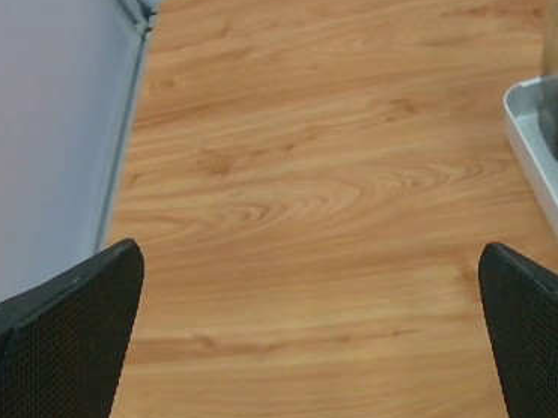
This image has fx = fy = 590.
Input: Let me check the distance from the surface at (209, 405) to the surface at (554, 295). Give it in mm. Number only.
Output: 382
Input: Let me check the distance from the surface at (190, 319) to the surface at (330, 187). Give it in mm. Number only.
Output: 161
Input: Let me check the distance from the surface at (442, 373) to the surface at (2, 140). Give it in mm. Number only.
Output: 415
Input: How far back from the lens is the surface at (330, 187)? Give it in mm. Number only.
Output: 512
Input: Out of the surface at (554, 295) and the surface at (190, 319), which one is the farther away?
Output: surface at (190, 319)
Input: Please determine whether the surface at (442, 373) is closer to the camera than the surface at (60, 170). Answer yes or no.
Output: Yes.
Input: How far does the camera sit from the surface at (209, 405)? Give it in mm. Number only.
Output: 448
